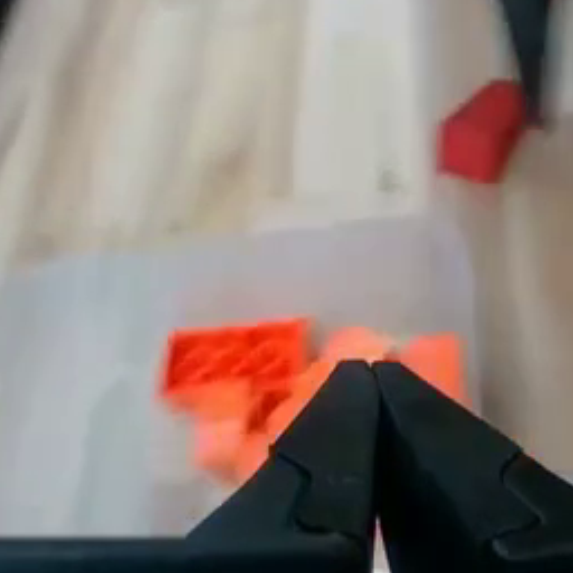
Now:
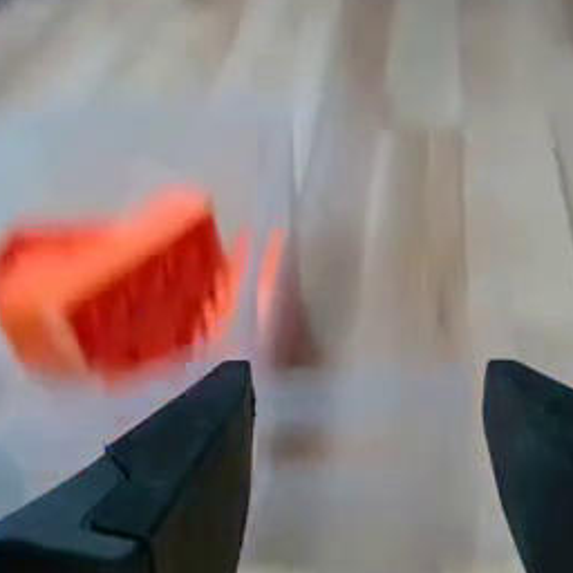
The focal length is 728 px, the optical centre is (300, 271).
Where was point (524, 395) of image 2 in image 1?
on the gripper
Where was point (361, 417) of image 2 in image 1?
hidden
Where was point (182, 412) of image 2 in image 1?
on the gripper
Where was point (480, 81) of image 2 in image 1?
out of view
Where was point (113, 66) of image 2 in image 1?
[183, 57]
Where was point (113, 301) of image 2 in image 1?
hidden
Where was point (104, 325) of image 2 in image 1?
hidden
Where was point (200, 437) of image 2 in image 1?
on the gripper
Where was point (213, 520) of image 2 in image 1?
on the gripper
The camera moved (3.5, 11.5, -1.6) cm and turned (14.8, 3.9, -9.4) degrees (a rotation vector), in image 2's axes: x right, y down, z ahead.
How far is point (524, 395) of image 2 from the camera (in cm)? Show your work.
Match in image 1: it moves with the camera, so can't triangulate
Estimated depth ≈ 9.1 cm
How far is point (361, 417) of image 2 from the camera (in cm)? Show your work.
Match in image 1: hidden, so can't triangulate
Estimated depth ≈ 24.9 cm
